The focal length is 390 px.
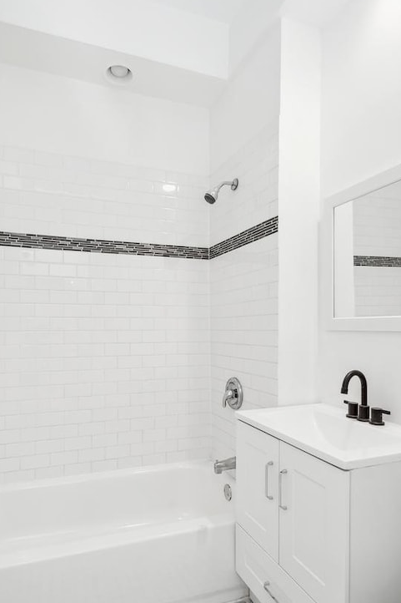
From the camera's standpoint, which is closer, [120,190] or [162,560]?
[162,560]

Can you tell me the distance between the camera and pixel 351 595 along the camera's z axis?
1103 millimetres

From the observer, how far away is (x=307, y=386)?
1971mm

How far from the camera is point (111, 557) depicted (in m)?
1.53

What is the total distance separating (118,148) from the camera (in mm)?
2512

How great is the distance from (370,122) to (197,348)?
1550 mm

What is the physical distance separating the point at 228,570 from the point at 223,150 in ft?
7.65

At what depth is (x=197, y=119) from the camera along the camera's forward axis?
2.73m

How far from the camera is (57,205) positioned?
92.0 inches

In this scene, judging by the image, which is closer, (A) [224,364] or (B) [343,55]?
(B) [343,55]

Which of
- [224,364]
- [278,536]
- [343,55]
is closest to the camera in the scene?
[278,536]

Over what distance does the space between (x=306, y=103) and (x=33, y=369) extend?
2.02 m

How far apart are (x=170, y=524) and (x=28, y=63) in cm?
253

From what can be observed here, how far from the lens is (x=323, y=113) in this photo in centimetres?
207

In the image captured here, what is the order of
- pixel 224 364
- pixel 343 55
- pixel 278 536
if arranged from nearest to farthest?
pixel 278 536 → pixel 343 55 → pixel 224 364

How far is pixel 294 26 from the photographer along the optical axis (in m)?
2.06

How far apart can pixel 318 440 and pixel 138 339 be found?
1385 millimetres

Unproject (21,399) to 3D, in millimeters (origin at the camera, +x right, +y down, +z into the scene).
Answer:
(-1036, 568, 2178)

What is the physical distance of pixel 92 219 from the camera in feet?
7.93

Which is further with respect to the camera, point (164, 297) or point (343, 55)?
point (164, 297)

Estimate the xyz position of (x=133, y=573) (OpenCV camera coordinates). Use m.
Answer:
(-0.28, 1.15, 1.56)

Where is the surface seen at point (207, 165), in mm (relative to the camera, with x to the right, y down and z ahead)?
(38, -897, 2742)

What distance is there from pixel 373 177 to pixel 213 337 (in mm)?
1322
